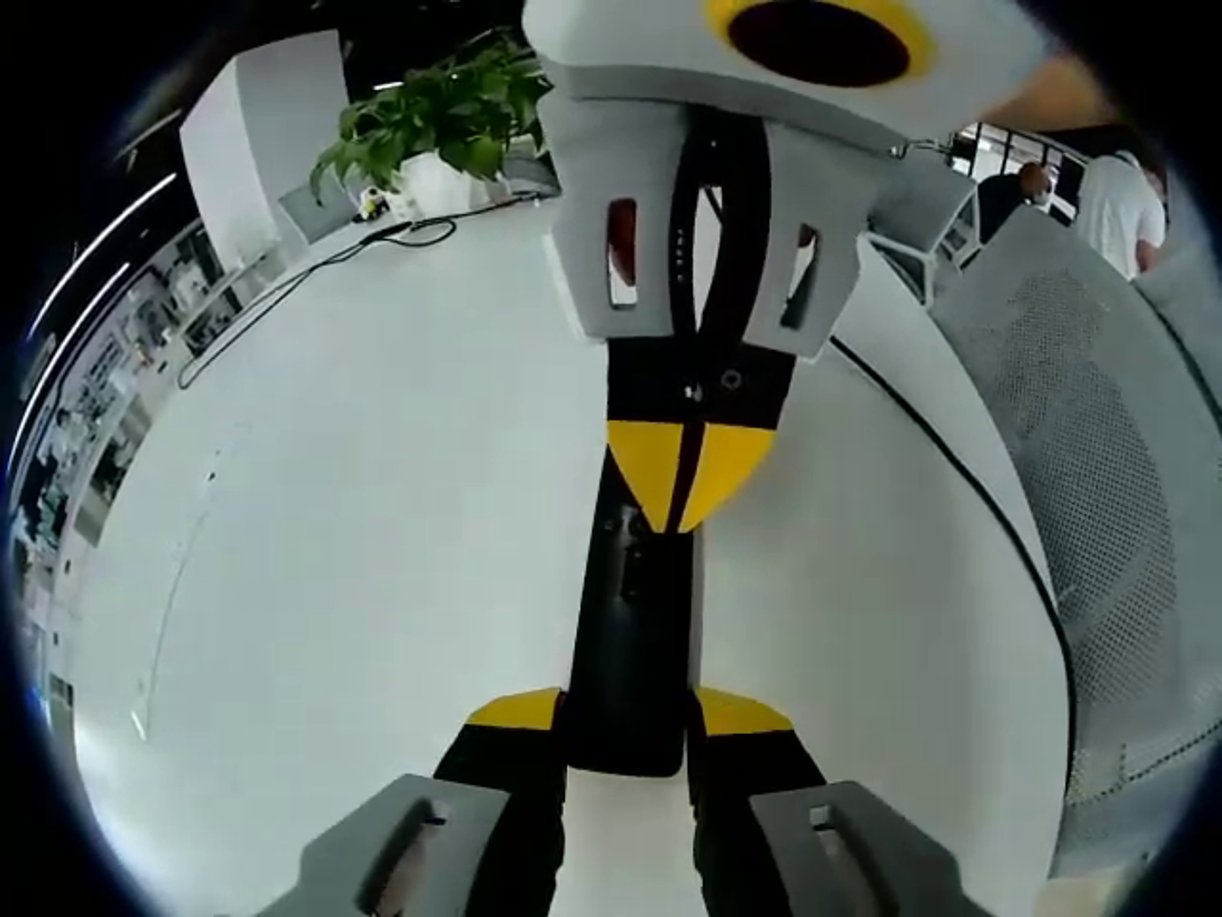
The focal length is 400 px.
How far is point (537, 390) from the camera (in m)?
0.21
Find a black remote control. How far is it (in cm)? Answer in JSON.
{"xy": [631, 631], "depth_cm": 12.4}
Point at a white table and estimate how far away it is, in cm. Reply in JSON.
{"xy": [344, 574], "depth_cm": 15.5}
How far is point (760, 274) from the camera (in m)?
0.08
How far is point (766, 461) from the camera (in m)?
0.18
